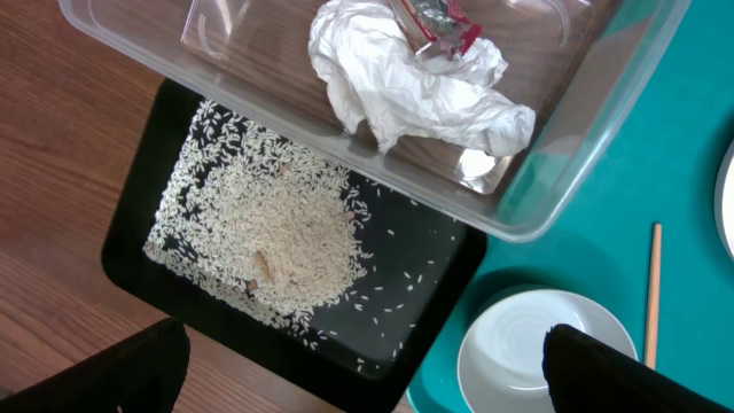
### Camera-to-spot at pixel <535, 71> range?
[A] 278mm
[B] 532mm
[A] 278mm

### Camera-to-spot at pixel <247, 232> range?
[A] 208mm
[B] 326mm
[B] 326mm

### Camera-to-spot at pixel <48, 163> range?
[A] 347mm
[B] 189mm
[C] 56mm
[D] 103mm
[A] 347mm

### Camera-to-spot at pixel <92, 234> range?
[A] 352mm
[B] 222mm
[A] 352mm

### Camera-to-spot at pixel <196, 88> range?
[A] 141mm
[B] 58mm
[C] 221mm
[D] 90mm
[C] 221mm

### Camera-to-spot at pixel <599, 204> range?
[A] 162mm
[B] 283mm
[B] 283mm

